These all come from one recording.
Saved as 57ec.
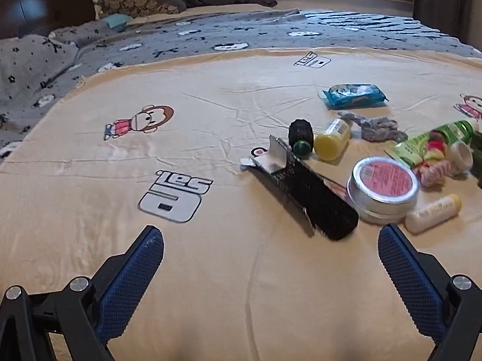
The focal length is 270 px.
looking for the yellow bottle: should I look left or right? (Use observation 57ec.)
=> Right.
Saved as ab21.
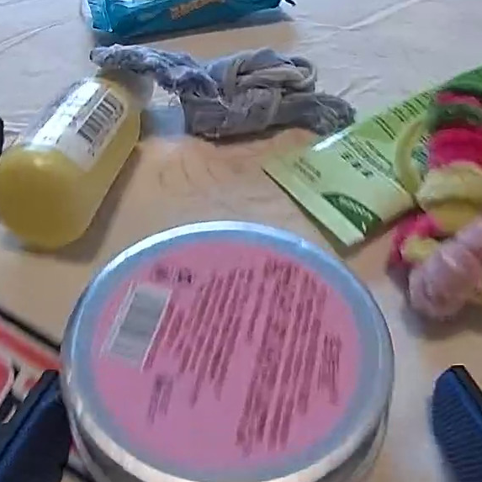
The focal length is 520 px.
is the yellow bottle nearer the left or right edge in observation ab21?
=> Left.
